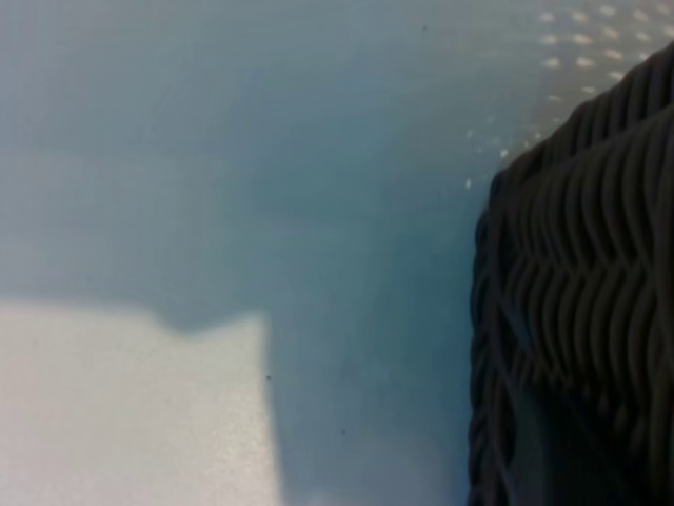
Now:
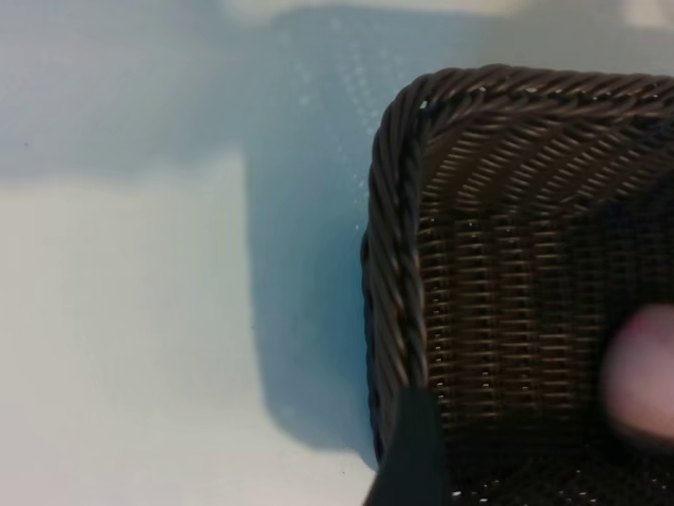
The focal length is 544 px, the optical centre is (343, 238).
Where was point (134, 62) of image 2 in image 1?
out of view
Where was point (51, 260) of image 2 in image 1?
out of view
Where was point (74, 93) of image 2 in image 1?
out of view
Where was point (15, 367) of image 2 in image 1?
out of view
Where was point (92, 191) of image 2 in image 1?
out of view
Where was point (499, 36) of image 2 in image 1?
out of view
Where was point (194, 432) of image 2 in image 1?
out of view
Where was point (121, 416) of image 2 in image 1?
out of view
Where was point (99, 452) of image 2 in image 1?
out of view
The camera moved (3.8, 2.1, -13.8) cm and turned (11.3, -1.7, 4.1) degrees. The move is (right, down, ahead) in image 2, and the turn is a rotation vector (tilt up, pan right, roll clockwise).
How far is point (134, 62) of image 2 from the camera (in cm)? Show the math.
Same point in image 1: out of view, so can't triangulate
Depth: about 20.8 cm
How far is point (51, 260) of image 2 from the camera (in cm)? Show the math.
Same point in image 1: out of view, so can't triangulate
Depth: about 19.4 cm
